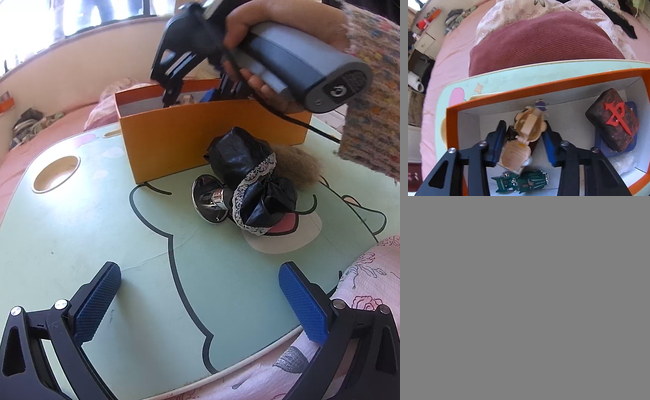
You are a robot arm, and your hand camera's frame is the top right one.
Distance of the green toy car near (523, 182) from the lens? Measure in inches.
4.2 in
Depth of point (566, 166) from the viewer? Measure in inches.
2.0 in
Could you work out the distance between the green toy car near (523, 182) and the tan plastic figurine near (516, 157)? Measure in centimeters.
5.6 cm
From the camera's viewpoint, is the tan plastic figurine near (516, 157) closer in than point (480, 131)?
Yes
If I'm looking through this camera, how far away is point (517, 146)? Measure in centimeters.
9.0 cm
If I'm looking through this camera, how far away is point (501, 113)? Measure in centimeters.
15.0 cm
